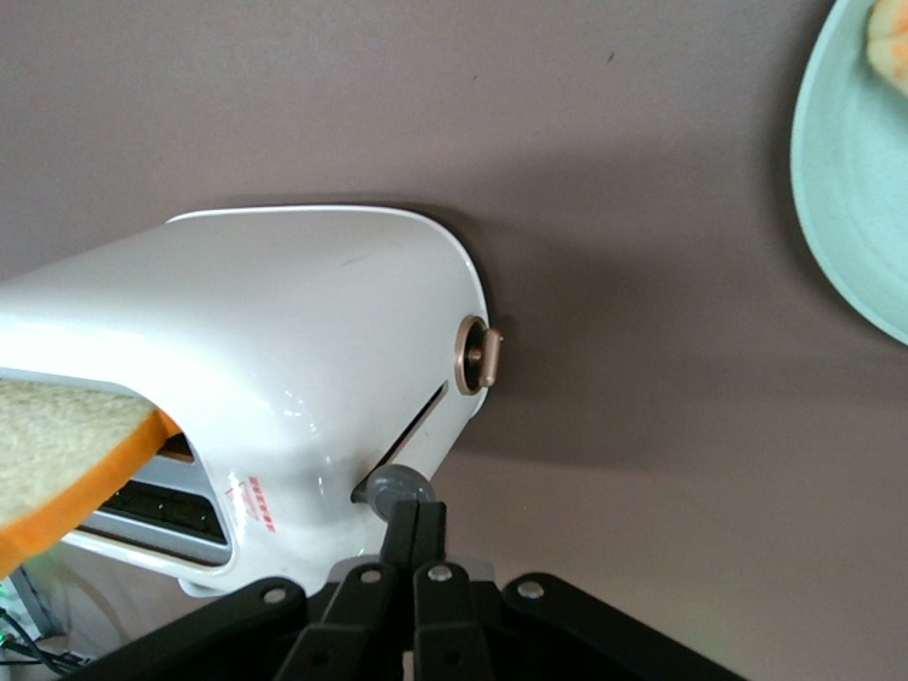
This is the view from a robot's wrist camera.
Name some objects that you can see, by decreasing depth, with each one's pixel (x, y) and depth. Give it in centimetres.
- light green plate: [850, 138], 20.4 cm
- bread slice: [67, 450], 19.2 cm
- white toaster: [297, 353], 17.7 cm

